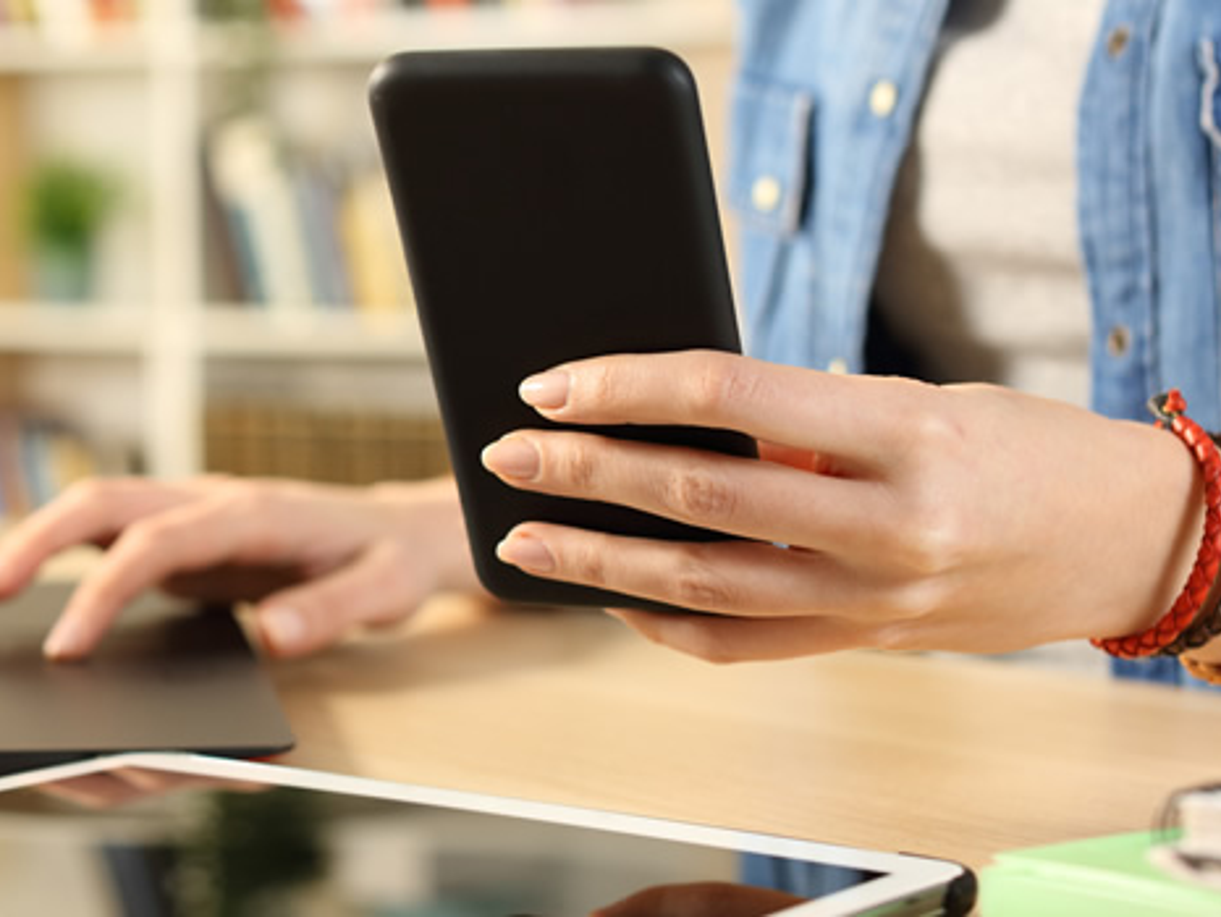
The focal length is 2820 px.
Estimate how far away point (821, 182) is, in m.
1.172
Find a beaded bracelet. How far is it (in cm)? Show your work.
Pixel: (1206, 535)
Edge pixels: (1162, 648), (1183, 396)
Apparent size = √((1183 - 1162)² + (648 - 396)²) = 253 px
Physical size ≈ 6.2 cm
Depth = focal length × physical size / apparent size = 2820 × 6.2 / 253 = 69.1 cm
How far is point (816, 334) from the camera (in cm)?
117.1
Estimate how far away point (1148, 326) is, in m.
1.055
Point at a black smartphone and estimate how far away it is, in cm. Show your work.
Pixel: (554, 258)
Edge pixels: (543, 48), (569, 603)
Apparent size = √((569 - 543)² + (603 - 48)²) = 556 px
Physical size ≈ 12.8 cm
Depth = focal length × physical size / apparent size = 2820 × 12.8 / 556 = 64.9 cm
